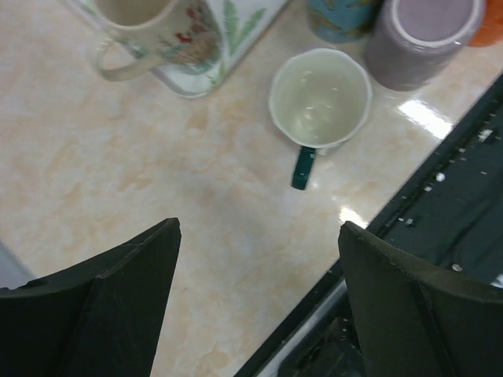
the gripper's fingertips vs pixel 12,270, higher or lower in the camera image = higher
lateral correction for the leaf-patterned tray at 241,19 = 2.1 cm left
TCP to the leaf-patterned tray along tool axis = 32.4 cm
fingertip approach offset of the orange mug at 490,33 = 24.3 cm
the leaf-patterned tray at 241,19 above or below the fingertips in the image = above
